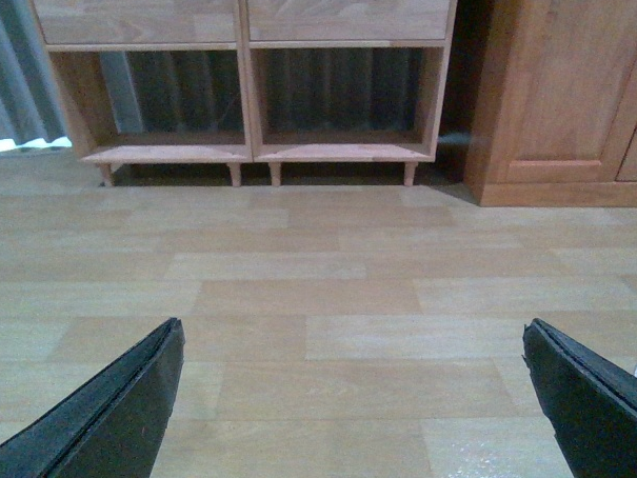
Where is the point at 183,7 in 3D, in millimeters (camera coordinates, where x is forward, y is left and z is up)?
(1125, 364, 625)

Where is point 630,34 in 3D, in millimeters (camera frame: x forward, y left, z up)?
(1053, -785, 516)

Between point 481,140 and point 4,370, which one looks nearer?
point 4,370

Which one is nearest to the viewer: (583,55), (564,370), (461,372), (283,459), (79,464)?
(79,464)

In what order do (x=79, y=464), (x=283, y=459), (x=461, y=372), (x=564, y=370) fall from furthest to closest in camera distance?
(x=461, y=372)
(x=283, y=459)
(x=564, y=370)
(x=79, y=464)

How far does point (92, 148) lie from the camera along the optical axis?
1426 mm

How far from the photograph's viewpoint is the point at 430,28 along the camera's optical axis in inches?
45.39

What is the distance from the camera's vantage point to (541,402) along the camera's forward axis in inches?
3.69

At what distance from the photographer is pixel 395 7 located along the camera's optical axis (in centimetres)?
112.5

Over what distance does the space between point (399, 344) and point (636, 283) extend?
1.990ft

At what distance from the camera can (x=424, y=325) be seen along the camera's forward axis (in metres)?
0.852

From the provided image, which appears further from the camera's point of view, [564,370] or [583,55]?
[583,55]

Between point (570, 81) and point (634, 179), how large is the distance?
1.306ft

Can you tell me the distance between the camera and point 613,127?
1181mm

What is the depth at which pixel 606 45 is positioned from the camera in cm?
106.8

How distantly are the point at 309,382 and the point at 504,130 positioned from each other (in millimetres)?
907

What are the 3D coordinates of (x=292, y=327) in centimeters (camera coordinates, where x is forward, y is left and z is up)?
(84.7, 5.3, -18.0)

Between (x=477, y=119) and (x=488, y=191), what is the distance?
0.224 metres

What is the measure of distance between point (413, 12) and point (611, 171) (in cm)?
75.4

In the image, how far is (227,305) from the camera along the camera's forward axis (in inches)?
35.52

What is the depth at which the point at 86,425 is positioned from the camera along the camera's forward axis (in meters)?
0.067

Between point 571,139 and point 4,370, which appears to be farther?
point 571,139

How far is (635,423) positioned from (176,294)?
3.107 ft
